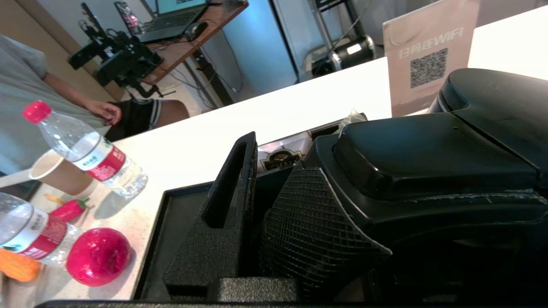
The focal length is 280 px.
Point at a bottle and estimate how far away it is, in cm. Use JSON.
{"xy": [75, 140], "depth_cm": 42.6}
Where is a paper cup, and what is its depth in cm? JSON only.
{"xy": [54, 171], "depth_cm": 51.1}
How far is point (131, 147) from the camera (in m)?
0.64
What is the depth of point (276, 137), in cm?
50.3
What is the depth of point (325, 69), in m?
1.54
